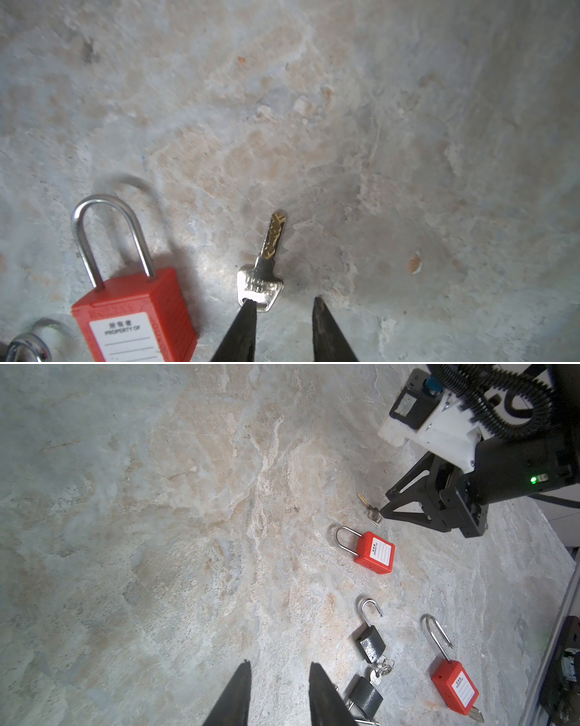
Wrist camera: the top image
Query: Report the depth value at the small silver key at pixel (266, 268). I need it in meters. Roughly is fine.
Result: 0.11 meters
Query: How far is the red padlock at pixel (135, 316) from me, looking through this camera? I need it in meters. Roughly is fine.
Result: 0.09 meters
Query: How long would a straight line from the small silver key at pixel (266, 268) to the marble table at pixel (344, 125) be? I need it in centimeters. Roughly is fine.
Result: 8 centimeters
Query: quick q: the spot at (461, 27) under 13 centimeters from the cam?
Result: yes
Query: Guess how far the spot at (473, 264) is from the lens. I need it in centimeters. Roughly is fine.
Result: 10 centimeters
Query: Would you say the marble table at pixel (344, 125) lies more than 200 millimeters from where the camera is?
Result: no
